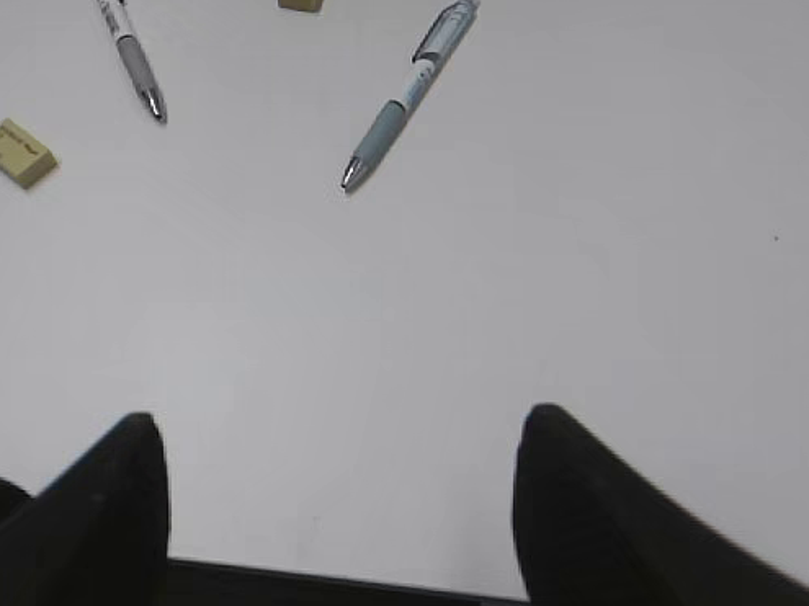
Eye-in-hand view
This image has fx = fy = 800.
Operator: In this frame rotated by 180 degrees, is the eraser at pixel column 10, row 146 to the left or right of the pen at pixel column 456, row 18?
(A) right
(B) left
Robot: (A) right
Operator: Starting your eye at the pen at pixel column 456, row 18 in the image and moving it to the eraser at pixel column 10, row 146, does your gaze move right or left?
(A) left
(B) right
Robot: (A) left
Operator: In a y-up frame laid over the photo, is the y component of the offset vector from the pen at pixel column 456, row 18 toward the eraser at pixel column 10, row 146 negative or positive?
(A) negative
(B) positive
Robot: (A) negative
